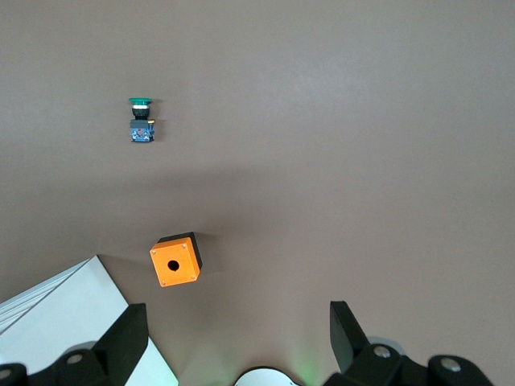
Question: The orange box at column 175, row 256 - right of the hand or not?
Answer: no

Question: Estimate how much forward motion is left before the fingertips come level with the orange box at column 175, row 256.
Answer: around 15.9 inches

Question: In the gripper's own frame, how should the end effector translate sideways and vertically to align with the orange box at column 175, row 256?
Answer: 5.5 inches to the left, 4.1 inches down

